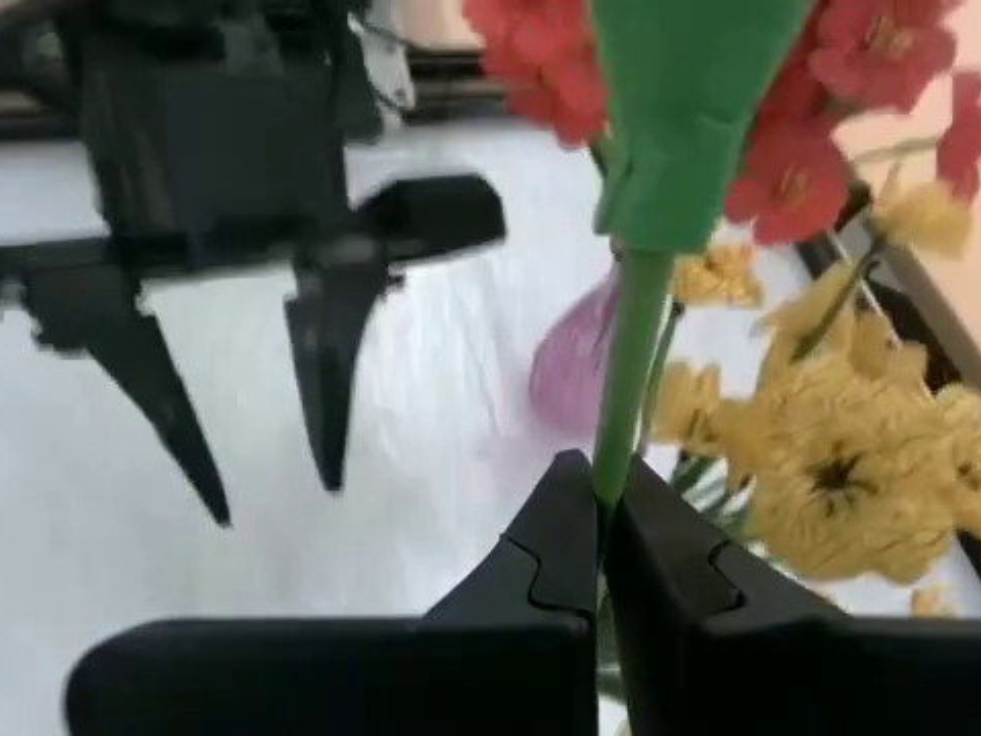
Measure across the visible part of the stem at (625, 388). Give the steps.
Actual size ≈ 3.4 cm
Endpoints: (605, 510), (648, 251)
Size in the image = √((648 - 605)² + (510 - 251)²) = 263 px
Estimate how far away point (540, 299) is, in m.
0.45
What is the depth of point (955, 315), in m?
0.50
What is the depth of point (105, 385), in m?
0.37
